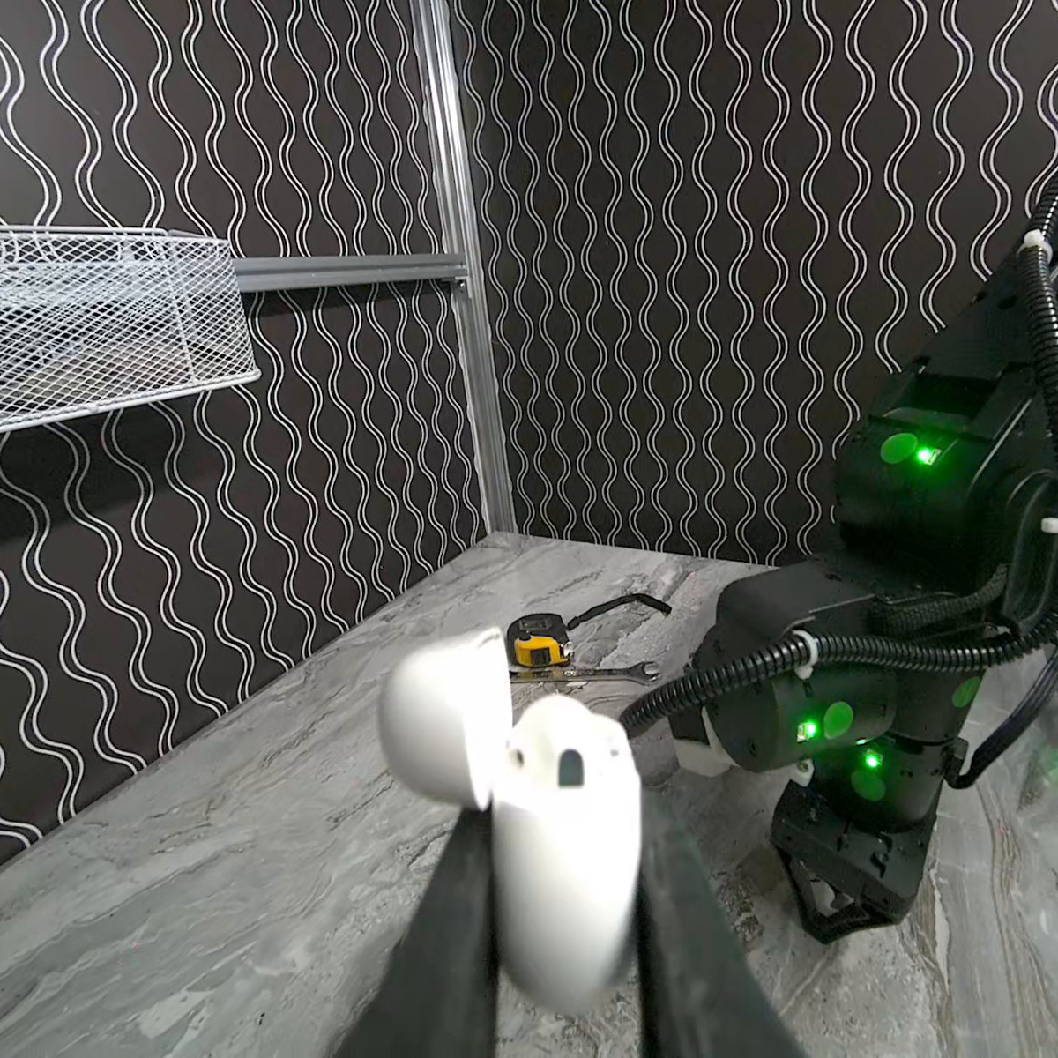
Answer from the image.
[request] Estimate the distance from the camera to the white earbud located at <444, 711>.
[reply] 7.9 centimetres from the camera.
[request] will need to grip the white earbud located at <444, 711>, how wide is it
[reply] Close to 1.9 centimetres.
